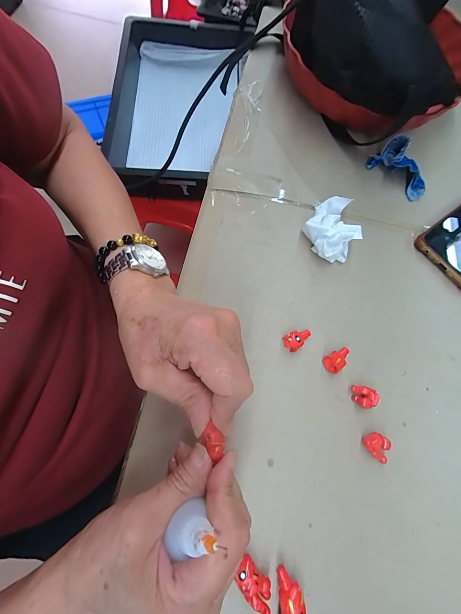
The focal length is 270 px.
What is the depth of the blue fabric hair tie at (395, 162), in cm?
31.2
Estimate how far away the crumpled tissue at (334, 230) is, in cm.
27.8
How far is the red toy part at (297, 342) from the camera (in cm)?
25.2
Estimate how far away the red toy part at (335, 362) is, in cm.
24.8
